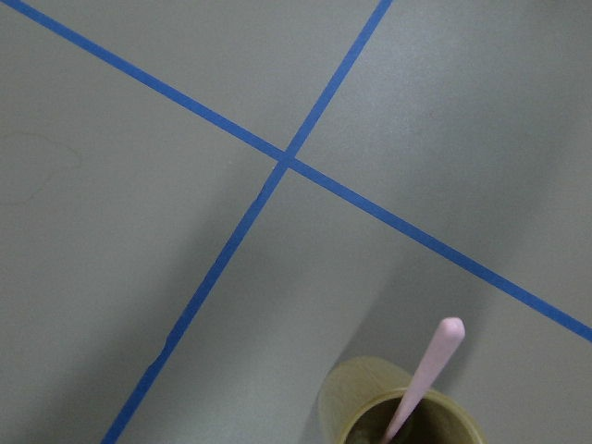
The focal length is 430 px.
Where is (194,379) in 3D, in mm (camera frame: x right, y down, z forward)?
(-83, 128, 345)

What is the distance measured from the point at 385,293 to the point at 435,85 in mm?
194

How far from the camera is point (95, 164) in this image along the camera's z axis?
1.233ft

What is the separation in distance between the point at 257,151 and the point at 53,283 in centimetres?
20.5

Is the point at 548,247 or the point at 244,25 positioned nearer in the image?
the point at 548,247

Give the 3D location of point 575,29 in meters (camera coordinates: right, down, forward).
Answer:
(0.263, -0.181, 0.401)

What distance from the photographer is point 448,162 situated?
0.377m

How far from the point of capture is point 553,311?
355 millimetres

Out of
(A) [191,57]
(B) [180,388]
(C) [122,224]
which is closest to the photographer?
(B) [180,388]

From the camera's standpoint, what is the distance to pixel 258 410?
1.119 feet

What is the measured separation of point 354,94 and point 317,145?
59mm

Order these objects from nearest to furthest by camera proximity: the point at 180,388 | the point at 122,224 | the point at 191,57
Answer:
the point at 180,388 < the point at 122,224 < the point at 191,57

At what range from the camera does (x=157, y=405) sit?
13.45 inches

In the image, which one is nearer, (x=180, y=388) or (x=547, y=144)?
(x=180, y=388)

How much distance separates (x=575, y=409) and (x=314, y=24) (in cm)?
39.8

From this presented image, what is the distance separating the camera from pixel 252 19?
1.313ft

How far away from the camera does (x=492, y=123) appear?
0.384m

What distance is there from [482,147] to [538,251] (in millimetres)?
101

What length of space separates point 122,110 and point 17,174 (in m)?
0.107

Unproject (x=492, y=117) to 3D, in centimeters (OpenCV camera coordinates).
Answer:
(17.6, -9.2, 38.5)

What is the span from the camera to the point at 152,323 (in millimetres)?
353

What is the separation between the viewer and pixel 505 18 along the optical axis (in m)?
0.402

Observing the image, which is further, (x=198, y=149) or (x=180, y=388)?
(x=198, y=149)
